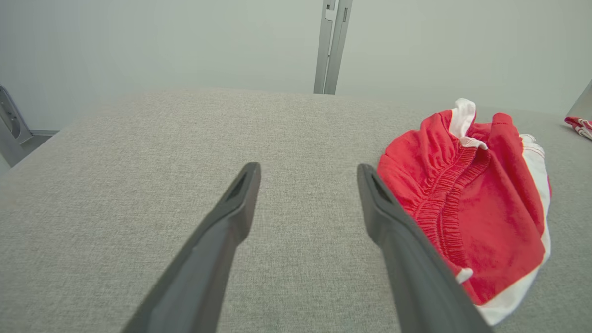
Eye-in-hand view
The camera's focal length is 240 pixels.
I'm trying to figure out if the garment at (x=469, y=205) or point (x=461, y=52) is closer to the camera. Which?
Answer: Checking the garment at (x=469, y=205) against point (x=461, y=52), the one with less depth is the garment at (x=469, y=205).
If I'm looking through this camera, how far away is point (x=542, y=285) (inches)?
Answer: Point (x=542, y=285) appears at a camera distance of 7.5 inches.
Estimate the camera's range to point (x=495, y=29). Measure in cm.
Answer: Point (x=495, y=29) is at a depth of 68.0 centimetres.
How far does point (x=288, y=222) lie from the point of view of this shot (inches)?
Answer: The z-distance from the camera to point (x=288, y=222) is 8.5 inches.
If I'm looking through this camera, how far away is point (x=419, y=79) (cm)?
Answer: Point (x=419, y=79) has a depth from the camera of 76.9 centimetres.
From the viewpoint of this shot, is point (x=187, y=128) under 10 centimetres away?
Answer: No
